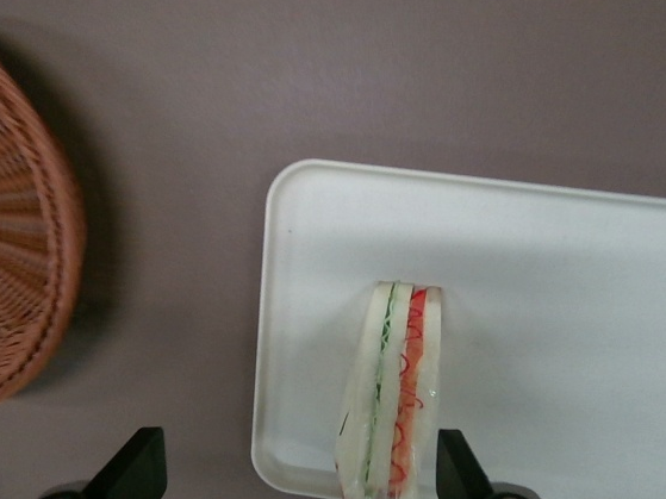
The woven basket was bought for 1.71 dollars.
### The sandwich near 393,387 right of the gripper? Yes or no?
yes

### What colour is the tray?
White

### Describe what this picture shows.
A wrapped sandwich lies on a white tray on a plain surface, with part of a brown woven basket at the left and two dark gripper fingers at the bottom edge.

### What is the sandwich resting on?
The sandwich is resting on a tray.

### Where do I need to move, side to side and up and down, to be pointing at the cream tray near 574,280? Tell me briefly.
Just 18 centimeters to the right and 3 centimeters up.

### Does the end effector have to travel left to line up with the basket near 4,305? Yes or no?
yes

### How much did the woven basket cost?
The woven basket cost 1.71 dollars.

